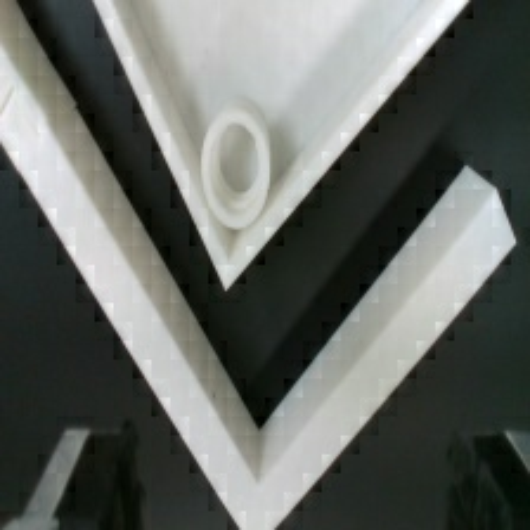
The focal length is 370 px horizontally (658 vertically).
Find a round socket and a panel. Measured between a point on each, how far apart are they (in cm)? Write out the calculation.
Round socket: at (237, 166), depth ≈ 20.1 cm
Panel: at (308, 72), depth ≈ 19.1 cm
Gap across the image ≈ 4.5 cm
Depth gap = 20.1 - 19.1 = 1.0 cm
Distance = √(gap across the image² + depth gap²) = √(4.5² + 1.0²) = 4.6 cm
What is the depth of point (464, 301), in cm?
19.1
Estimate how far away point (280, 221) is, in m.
0.178
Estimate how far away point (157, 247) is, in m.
0.209
